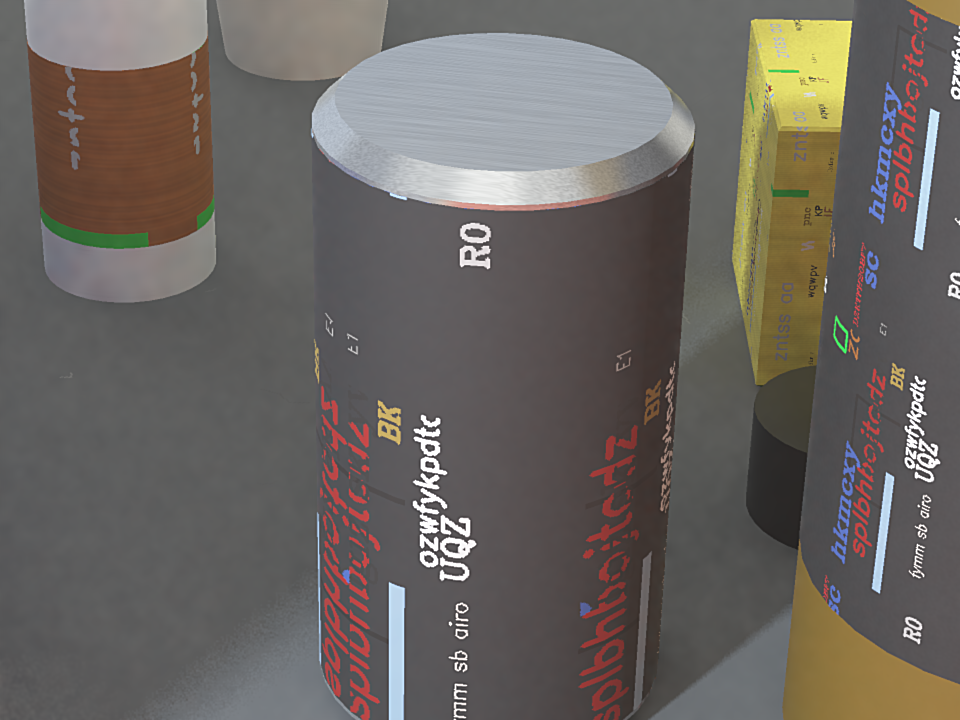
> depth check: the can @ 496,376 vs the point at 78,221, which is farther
point at 78,221
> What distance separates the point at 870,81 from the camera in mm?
391
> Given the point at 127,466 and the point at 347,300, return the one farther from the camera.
point at 127,466
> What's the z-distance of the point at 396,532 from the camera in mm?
433
